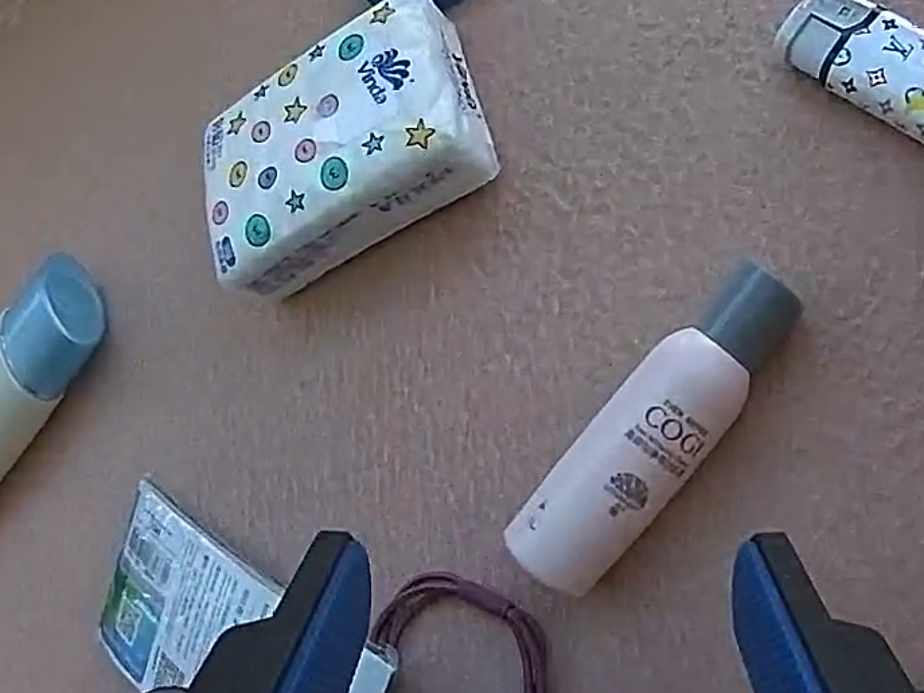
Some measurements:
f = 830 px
The side of the image the patterned lighter must move toward to reach the light blue cap near (54, 322) is the left.
In this shot, the vertical image direction of the patterned lighter with respect to the light blue cap near (54, 322) is up.
Carrying the light blue cap near (54, 322) to the lotion bottle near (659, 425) means a horizontal move to the right in the frame.
the light blue cap near (54, 322) is the destination; in depth from the camera, the lotion bottle goes farther
In this shot, the vertical image direction of the lotion bottle with respect to the patterned lighter is down.
toward the light blue cap near (54, 322), the camera-relative depth direction for the patterned lighter: farther
